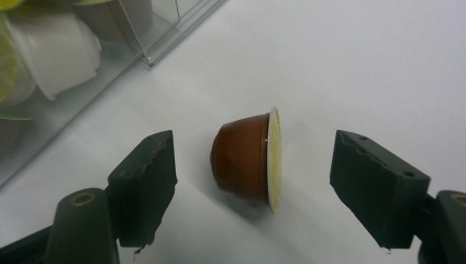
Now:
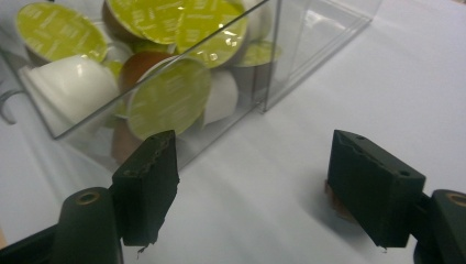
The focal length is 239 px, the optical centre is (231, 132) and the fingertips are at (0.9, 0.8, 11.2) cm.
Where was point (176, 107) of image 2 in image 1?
out of view
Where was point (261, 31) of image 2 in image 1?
out of view
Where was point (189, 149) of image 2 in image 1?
[51, 124]
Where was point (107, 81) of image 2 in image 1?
out of view
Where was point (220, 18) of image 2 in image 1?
out of view
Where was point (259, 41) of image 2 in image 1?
out of view
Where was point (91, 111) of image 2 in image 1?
out of view
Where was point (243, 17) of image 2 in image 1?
out of view
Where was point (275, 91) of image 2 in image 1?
[166, 37]
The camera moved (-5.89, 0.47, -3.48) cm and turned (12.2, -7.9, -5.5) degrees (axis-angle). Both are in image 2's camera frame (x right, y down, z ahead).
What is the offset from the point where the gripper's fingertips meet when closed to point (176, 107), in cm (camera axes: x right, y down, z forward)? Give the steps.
Match in image 1: out of view, so can't triangulate
Depth ≈ 13.2 cm
Right of the camera = (x - centre x) · depth / focal length = (176 - 231) · 13.2 / 239 = -3.0 cm
Down from the camera = (y - centre y) · depth / focal length = (107 - 132) · 13.2 / 239 = -1.4 cm
Offset = (right, down, depth) - fingertips = (-3.0, -1.4, 13.2) - (0.9, 0.8, 11.2) = (-3.9, -2.2, 2.0) cm
If I closed now, would that point be between the fingertips? no
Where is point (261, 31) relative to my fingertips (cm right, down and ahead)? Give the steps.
Match in image 1: out of view, so can't triangulate
Depth ≈ 14.4 cm
Right of the camera = (x - centre x) · depth / focal length = (261 - 231) · 14.4 / 239 = 1.8 cm
Down from the camera = (y - centre y) · depth / focal length = (31 - 132) · 14.4 / 239 = -6.1 cm
Offset = (right, down, depth) - fingertips = (1.8, -6.1, 14.4) - (0.9, 0.8, 11.2) = (0.9, -6.9, 3.2) cm
If I closed now, would that point be between the fingertips? no
